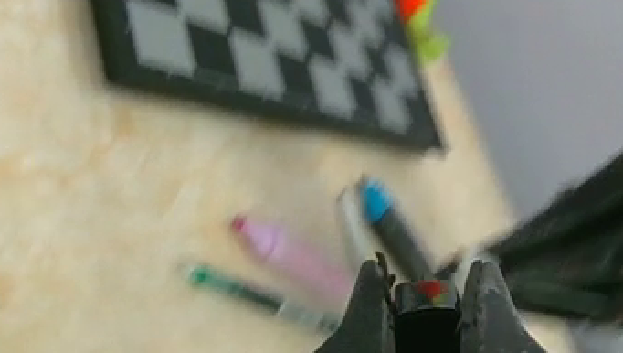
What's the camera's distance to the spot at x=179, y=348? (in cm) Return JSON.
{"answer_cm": 37.5}
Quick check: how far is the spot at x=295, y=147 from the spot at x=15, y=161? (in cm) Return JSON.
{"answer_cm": 19.4}
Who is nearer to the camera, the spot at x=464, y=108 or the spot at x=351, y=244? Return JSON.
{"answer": "spot at x=351, y=244"}
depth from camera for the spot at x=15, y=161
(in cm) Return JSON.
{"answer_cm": 35.2}
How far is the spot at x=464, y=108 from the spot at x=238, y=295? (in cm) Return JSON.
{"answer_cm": 41.6}
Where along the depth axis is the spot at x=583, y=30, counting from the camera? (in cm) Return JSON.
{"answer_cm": 74.7}
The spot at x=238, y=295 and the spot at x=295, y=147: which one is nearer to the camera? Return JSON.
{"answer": "spot at x=238, y=295"}
